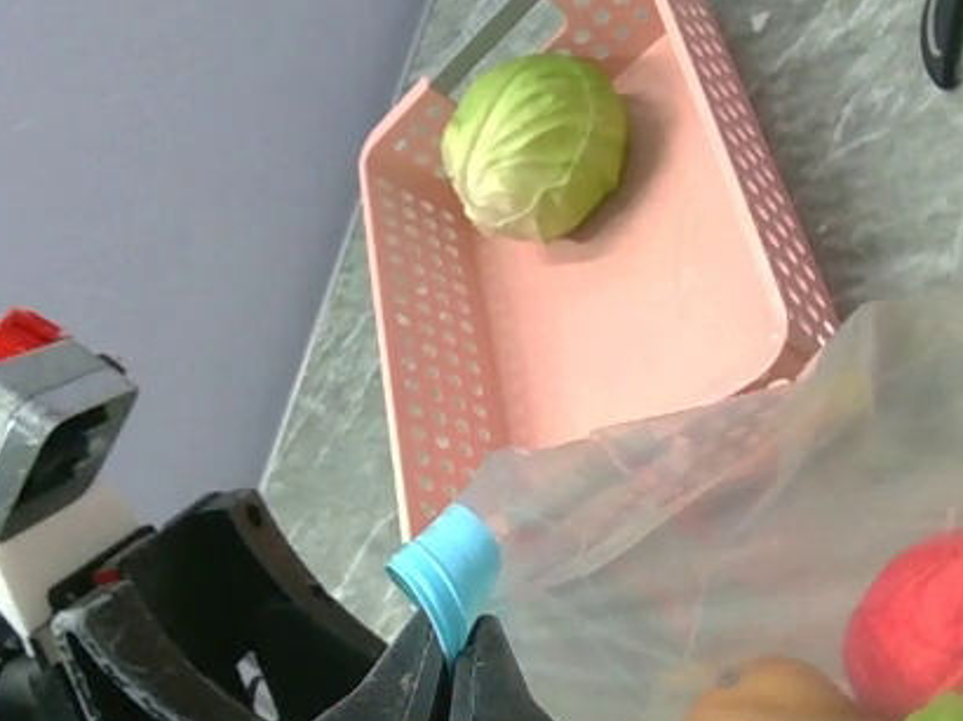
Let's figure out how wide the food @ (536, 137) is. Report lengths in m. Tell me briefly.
The real width of the food @ (536, 137) is roughly 0.09 m.

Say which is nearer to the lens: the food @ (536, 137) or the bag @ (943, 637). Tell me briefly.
The nearer to the camera, of the food @ (536, 137) and the bag @ (943, 637), is the bag.

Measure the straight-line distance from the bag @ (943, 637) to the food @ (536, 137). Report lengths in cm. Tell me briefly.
Going straight from the bag @ (943, 637) to the food @ (536, 137) covers 35 cm.

